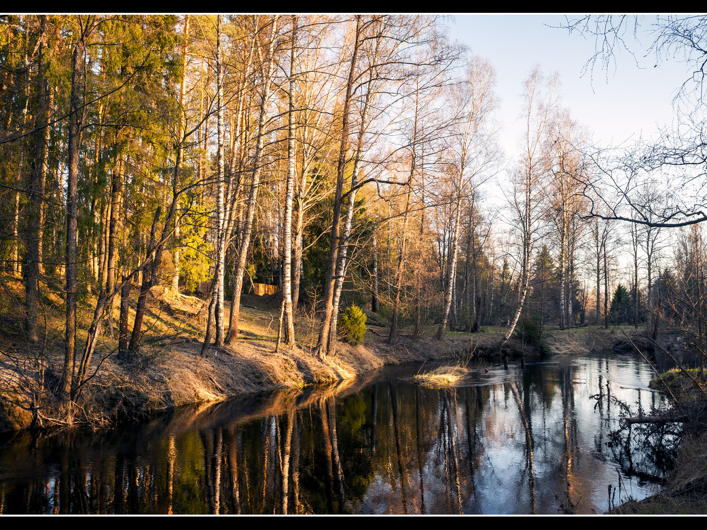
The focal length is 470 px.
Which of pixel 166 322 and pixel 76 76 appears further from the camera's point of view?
pixel 166 322

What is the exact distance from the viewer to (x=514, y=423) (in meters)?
9.53

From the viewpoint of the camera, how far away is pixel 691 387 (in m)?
8.17

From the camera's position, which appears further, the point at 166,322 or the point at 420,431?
the point at 166,322

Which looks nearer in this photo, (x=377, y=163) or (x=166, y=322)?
(x=377, y=163)

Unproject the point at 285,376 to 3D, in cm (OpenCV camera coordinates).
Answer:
(-195, 322, 1374)

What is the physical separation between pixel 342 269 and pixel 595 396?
26.4ft

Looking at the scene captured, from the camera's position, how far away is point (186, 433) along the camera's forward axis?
8270mm

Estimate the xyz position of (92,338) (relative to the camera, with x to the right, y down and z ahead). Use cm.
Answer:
(-436, 123, 801)

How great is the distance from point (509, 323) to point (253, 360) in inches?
880

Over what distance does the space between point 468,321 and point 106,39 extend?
2190cm

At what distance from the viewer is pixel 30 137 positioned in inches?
461

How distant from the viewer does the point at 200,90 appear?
13.6m

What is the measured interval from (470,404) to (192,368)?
22.6 feet

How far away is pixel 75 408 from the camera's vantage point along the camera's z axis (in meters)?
8.37

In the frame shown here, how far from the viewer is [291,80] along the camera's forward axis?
12.0m

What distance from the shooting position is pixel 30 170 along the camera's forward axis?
11.4 meters

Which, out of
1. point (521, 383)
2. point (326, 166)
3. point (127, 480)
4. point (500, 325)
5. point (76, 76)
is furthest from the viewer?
point (500, 325)

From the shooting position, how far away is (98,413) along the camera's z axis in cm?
867

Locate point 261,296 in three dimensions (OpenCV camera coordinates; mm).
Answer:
(-5614, 1948, 29040)

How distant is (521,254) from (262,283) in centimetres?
1636

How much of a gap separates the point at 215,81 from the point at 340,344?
9989 mm

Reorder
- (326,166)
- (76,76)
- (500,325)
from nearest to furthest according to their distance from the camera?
(76,76)
(326,166)
(500,325)
